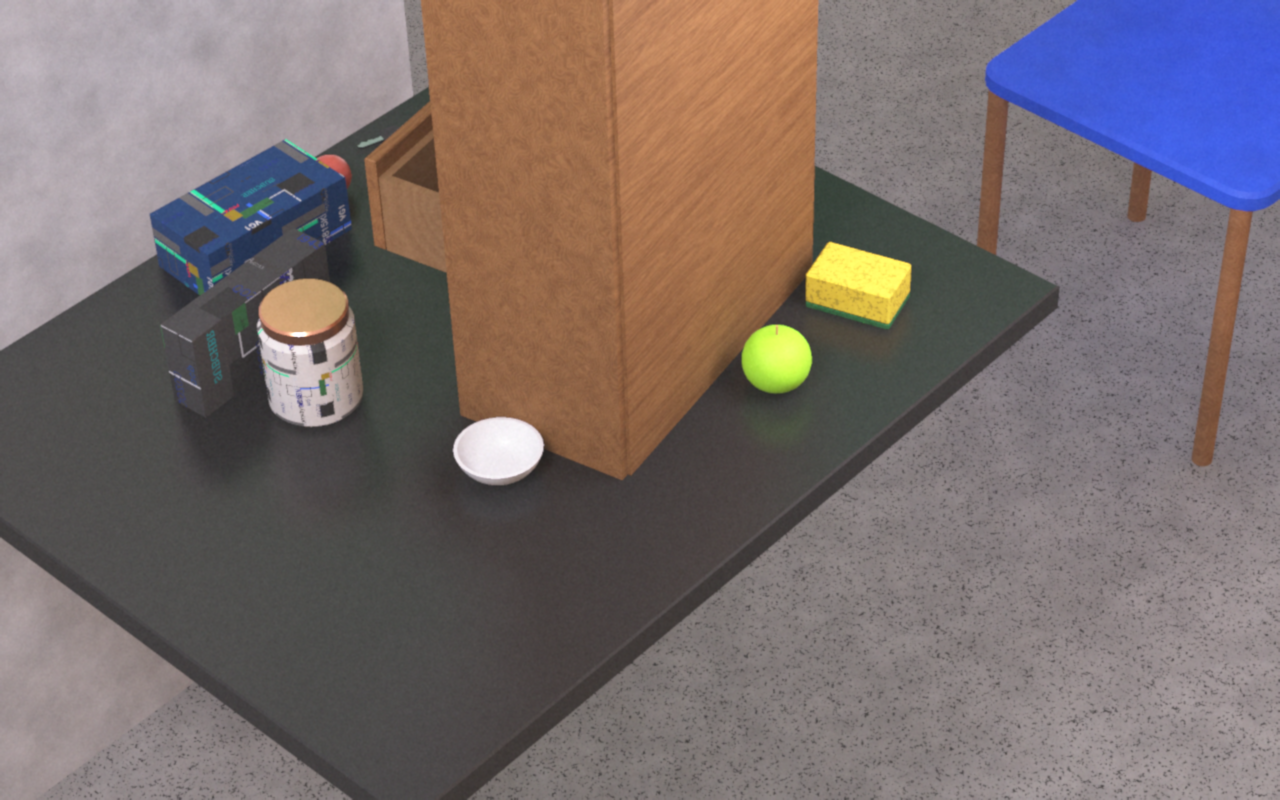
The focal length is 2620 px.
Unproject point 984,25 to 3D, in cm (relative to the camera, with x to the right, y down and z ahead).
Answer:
(57.1, -62.0, 433.6)

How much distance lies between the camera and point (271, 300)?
233.0 centimetres

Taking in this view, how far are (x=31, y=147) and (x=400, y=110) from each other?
1.244 feet

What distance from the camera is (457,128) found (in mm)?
2148

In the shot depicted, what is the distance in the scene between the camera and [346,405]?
2.362 m

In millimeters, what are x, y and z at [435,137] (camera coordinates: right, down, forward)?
(-169, -217, 2169)

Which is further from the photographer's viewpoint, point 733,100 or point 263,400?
point 263,400

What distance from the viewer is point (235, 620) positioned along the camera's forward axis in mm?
2190

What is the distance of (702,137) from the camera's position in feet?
7.228

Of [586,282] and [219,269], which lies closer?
[586,282]

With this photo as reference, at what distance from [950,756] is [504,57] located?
138.5 cm

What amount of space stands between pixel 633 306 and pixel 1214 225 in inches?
76.30

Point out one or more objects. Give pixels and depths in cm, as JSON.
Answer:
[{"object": "jar", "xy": [310, 353], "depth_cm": 230.4}]

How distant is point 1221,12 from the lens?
3.524 meters

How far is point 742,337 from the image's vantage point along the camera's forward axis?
2.425 meters

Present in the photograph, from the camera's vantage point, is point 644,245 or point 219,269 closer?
point 644,245

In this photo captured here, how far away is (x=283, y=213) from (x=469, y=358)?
30.0 centimetres

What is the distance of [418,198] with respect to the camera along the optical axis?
227.3cm
